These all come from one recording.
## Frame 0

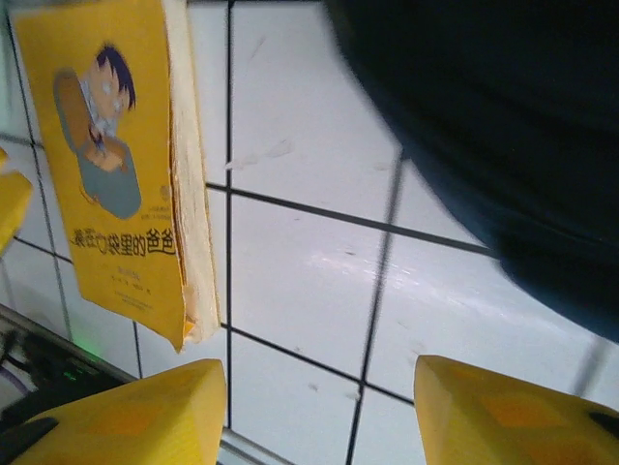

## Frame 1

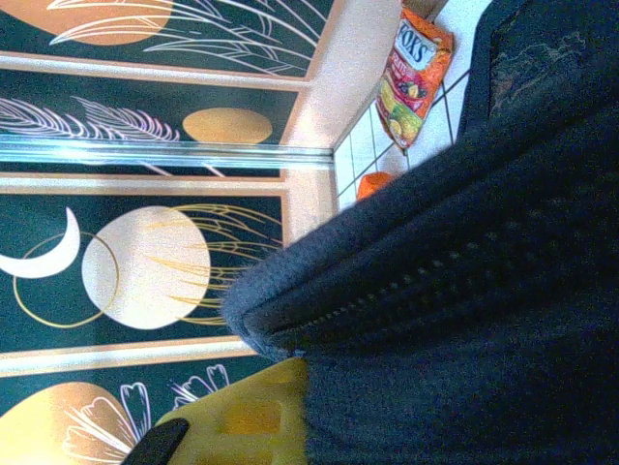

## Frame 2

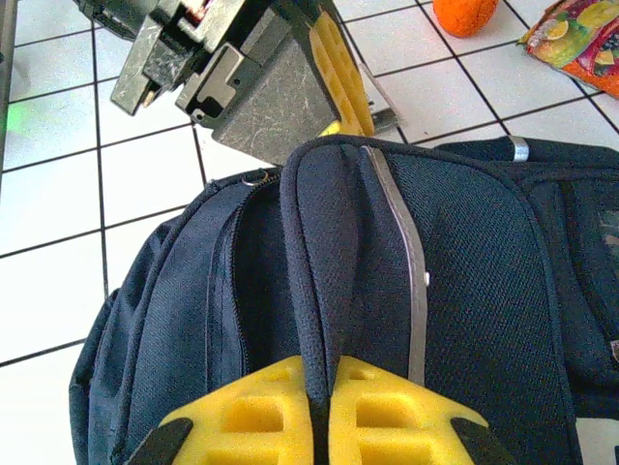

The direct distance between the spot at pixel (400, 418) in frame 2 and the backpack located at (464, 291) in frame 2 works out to 0.097 m.
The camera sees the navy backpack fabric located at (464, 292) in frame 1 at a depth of 0.068 m.
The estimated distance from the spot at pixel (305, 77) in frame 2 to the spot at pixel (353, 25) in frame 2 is 0.376 m.
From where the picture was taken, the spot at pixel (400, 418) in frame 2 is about 0.070 m away.
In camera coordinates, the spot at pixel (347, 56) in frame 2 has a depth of 0.182 m.
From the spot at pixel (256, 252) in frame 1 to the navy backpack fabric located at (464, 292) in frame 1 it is 0.795 m.
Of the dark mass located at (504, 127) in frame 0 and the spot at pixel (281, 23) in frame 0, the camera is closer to the dark mass located at (504, 127) in frame 0.
